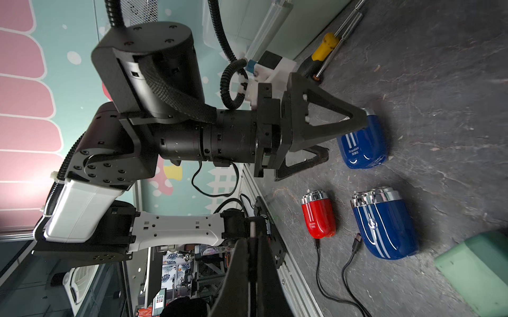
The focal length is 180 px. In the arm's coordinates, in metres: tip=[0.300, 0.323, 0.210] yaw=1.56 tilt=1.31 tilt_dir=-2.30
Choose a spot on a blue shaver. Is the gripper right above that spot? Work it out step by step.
Blue shaver: at (383, 219)
Where the gripper would land: (460, 233)
Error right in the image ~ -0.045 m
Error up in the image ~ 0.008 m
Image right, in the arm's axes = (cos(yaw), sin(yaw)) = (cos(1.56), sin(1.56)) = (0.011, 1.000)
Image up, in the arm's axes = (-sin(yaw), cos(yaw)) = (-1.000, 0.011)
Move = error right * image right + error up * image up = -0.045 * (0.011, 1.000) + 0.008 * (-1.000, 0.011) = (-0.008, -0.045) m
Target = tip + move = (0.300, 0.323) + (-0.008, -0.045) = (0.292, 0.278) m
Distance to move = sqrt((-0.008)**2 + (-0.045)**2) = 0.046 m
Lined up (within 0.02 m)? 0.046 >= 0.02, so no
